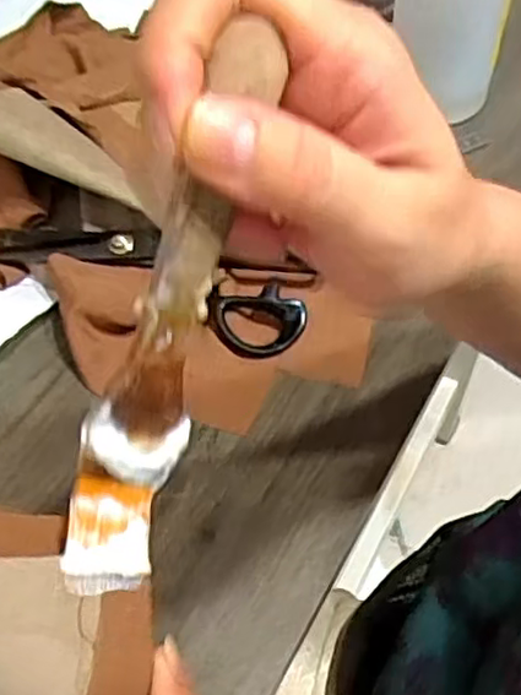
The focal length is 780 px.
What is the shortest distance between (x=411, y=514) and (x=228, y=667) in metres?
0.876

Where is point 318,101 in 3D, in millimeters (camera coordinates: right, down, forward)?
(14, -58, 199)

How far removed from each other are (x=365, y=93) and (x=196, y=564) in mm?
271

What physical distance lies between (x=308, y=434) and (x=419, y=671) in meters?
0.143

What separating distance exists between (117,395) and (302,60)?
0.296 feet

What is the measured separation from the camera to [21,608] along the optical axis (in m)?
0.194

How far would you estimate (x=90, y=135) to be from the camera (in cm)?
54.1

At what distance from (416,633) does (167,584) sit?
0.128m

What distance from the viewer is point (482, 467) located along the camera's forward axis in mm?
1244

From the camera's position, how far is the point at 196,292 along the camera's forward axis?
20.0 cm

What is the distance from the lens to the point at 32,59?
650 mm

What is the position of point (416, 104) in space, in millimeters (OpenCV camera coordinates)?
(38, -58, 203)

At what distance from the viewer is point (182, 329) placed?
200 mm

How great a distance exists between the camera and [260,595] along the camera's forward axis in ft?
1.260

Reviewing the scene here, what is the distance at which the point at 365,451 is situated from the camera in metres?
0.430

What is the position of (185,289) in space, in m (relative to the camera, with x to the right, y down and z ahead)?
(-0.019, -0.013, 0.198)

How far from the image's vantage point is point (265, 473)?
0.428 meters

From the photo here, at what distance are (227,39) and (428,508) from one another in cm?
110.3
